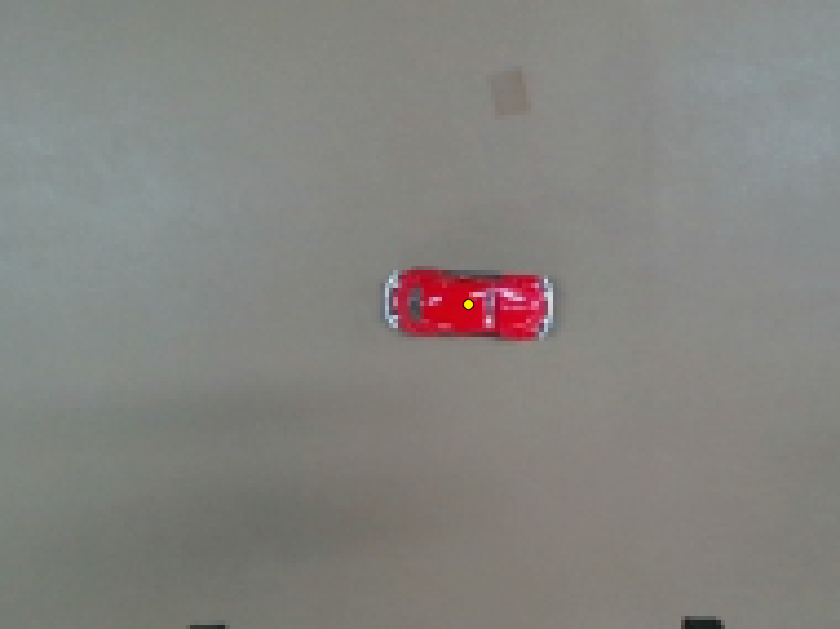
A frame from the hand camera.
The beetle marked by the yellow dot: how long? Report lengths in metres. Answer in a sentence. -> It comes to about 0.115 metres.
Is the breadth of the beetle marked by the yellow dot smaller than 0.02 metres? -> no
